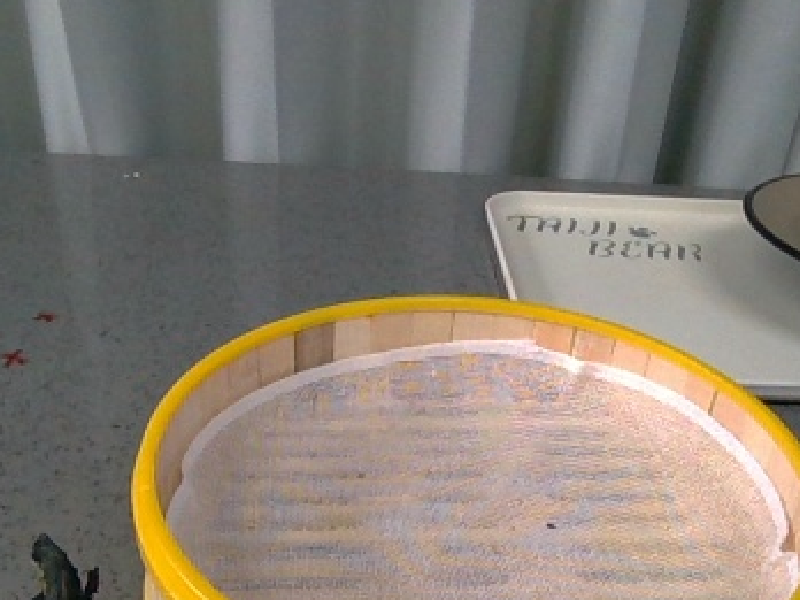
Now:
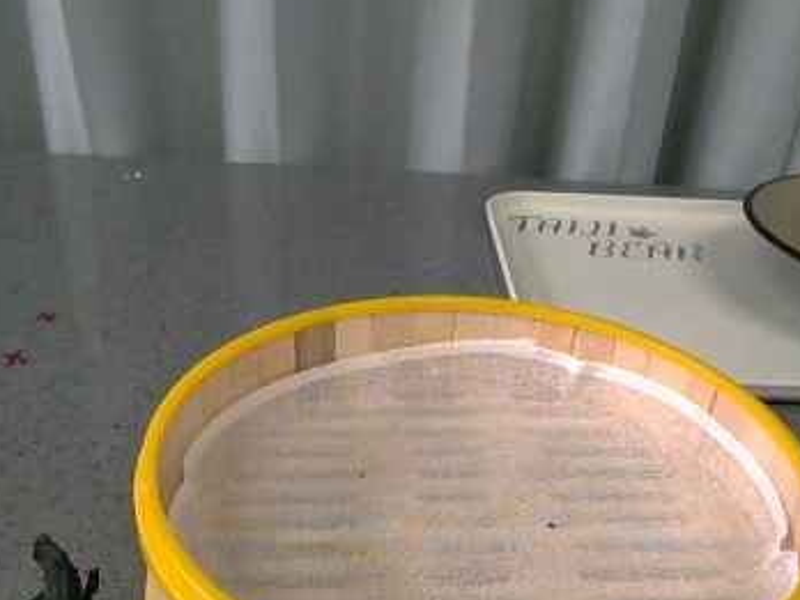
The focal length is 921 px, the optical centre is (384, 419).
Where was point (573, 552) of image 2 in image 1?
[573, 553]
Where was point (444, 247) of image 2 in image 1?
[444, 246]
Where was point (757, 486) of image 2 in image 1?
[757, 486]
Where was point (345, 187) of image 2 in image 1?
[345, 187]
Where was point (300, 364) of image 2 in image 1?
[298, 364]
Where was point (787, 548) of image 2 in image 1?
[787, 549]
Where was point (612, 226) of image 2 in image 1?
[612, 226]
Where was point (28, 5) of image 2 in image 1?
[27, 5]
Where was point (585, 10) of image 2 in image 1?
[584, 9]
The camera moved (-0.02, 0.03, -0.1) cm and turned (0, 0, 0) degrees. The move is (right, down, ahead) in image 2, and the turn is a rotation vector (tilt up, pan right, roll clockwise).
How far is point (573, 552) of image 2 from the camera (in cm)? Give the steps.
Match in image 1: (573, 553)
Lens distortion: small
With the camera's turn undone = (573, 553) rotated by (0, 0, 0) degrees = (573, 553)
Disparity in y = 553 - 552 = 1 px, too small to triangulate
Depth ≈ 31.7 cm
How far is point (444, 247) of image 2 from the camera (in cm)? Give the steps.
Match in image 1: (444, 246)
Lens distortion: small
With the camera's turn undone = (444, 246) rotated by (0, 0, 0) degrees = (444, 246)
Disparity in y = 246 - 247 = -1 px, too small to triangulate
Depth ≈ 61.7 cm
